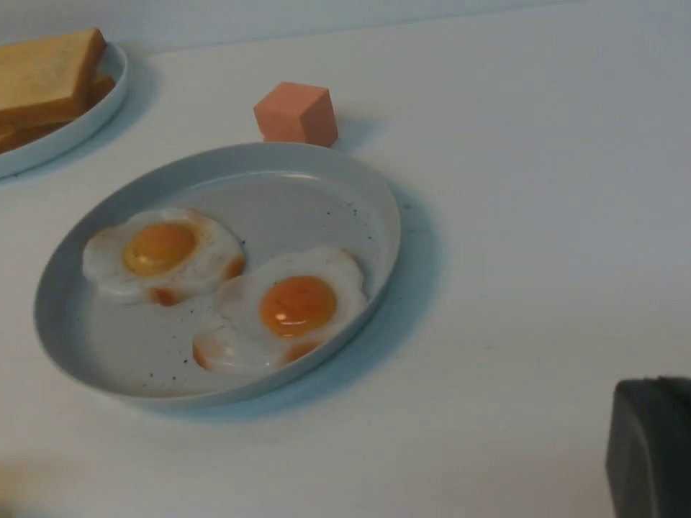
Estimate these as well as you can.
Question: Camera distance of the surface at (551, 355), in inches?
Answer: 10.9 inches.

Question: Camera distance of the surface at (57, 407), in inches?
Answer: 12.1 inches.

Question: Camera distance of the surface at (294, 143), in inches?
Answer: 15.6 inches.

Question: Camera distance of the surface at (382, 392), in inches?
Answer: 11.0 inches.

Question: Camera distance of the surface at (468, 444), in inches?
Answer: 10.0 inches.

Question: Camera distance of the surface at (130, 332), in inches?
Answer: 12.9 inches.

